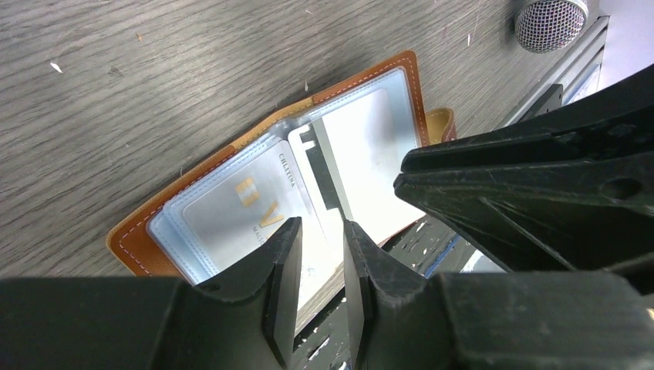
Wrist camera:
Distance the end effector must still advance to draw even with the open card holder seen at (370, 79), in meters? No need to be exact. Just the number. 0.06
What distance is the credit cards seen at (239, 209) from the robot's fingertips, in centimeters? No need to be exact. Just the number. 4
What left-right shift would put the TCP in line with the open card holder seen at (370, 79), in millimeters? right: 24
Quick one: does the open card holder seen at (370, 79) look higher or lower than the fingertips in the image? higher
